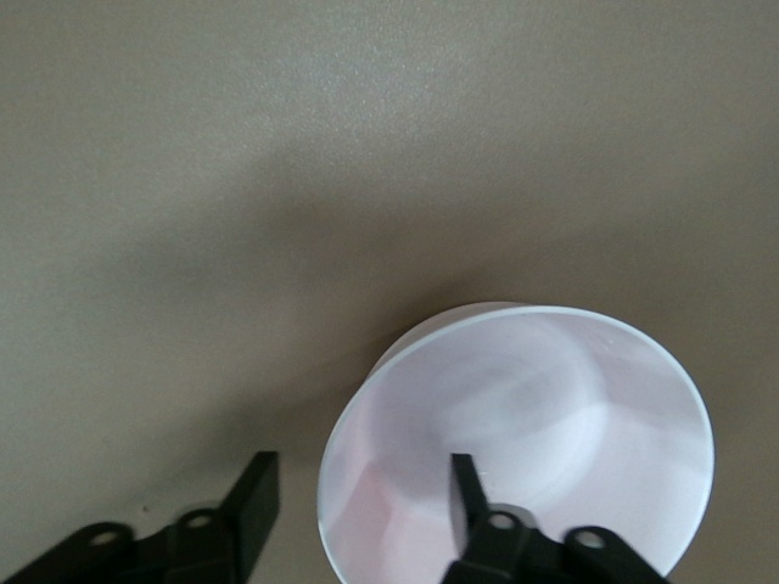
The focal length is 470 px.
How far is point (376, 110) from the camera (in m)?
0.150
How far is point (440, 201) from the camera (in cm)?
15.9
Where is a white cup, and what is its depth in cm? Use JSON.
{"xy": [582, 425], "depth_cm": 18.4}
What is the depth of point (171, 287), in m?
0.160
